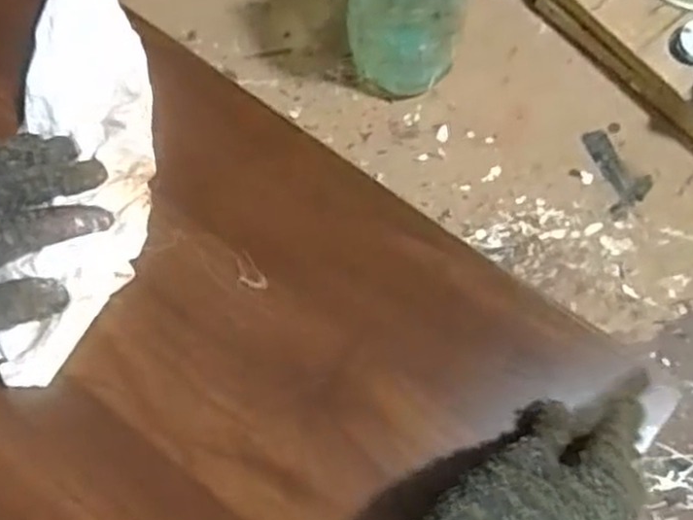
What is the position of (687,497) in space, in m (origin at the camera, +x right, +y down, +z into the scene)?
(0.219, 0.152, 0.497)

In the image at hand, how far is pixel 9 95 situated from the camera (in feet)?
1.70

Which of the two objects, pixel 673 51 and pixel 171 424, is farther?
pixel 673 51

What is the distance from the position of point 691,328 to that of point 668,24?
0.21 m

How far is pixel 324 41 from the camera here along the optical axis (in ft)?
1.95

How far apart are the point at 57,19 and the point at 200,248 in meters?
0.17

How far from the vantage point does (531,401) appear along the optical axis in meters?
0.46

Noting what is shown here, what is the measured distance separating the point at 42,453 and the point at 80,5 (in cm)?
28.5

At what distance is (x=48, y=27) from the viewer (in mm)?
492

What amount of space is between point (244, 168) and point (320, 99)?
0.11 metres

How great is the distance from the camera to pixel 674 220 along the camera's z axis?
0.55 metres

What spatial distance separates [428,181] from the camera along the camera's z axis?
561mm

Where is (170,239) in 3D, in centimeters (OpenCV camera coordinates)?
(-11.2, -1.3, 48.8)

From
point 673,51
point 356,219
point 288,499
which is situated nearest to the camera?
point 288,499

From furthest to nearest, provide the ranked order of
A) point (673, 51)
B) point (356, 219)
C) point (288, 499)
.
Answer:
point (673, 51)
point (356, 219)
point (288, 499)

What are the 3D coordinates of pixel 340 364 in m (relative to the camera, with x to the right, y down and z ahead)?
(-0.004, 0.064, 0.470)

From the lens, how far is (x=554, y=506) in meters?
0.37

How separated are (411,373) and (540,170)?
19.2 centimetres

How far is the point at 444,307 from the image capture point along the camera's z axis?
480 millimetres

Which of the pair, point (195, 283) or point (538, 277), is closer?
point (195, 283)

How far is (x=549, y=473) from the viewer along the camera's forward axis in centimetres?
38.1

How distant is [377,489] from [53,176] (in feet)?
0.90

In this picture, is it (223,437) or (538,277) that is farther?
(538,277)
